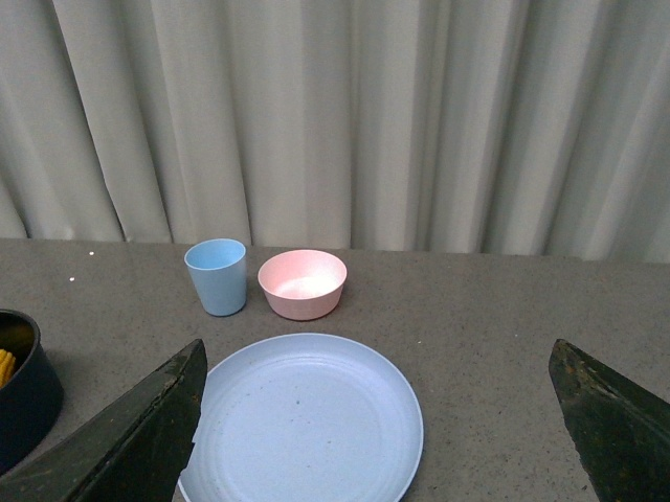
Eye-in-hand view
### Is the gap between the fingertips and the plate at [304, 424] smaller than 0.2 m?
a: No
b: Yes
a

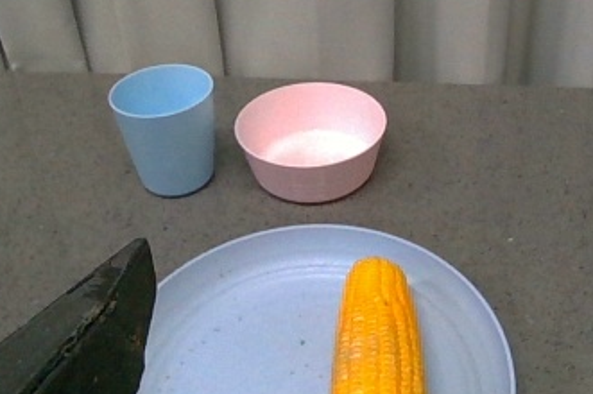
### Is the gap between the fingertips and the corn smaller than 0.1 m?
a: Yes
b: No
b

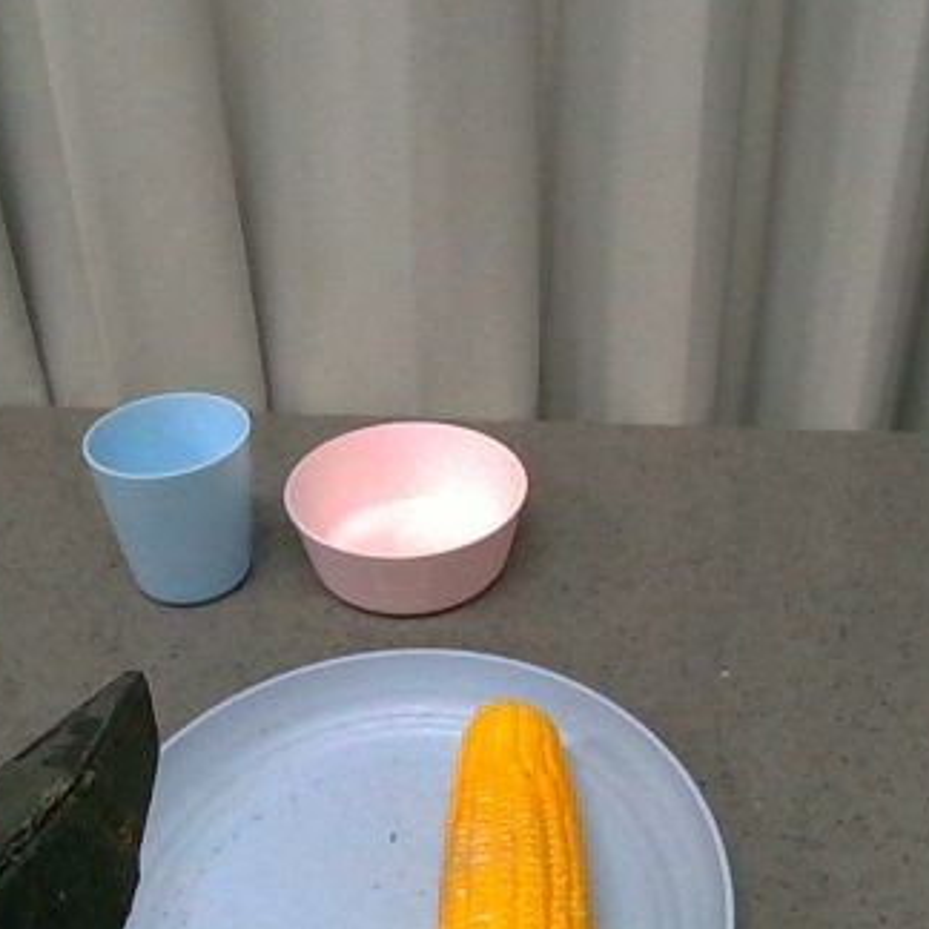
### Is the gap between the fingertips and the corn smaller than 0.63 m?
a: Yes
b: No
a

